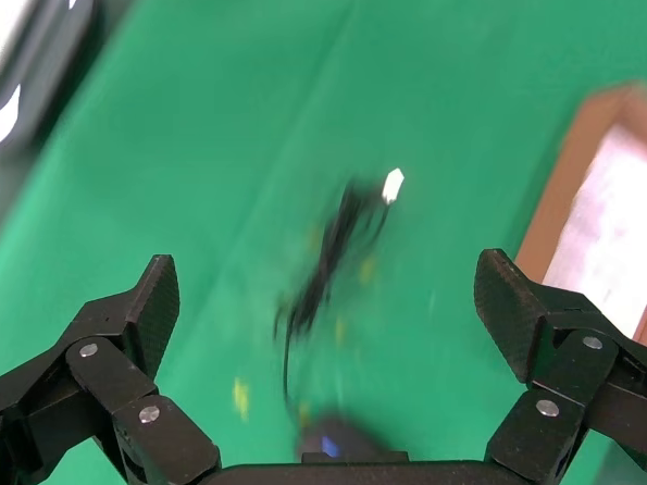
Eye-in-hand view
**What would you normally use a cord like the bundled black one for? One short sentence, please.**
It is normally used to connect a device to a computer or a power source.

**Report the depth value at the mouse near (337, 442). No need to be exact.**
The range from the camera to the mouse near (337, 442) is 41cm.

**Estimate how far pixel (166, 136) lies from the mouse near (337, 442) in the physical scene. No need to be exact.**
The estimated distance from pixel (166, 136) to the mouse near (337, 442) is 29cm.

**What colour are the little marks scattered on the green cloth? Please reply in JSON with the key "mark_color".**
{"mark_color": "yellow"}

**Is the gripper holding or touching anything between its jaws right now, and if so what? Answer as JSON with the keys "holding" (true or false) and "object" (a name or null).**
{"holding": false, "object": null}

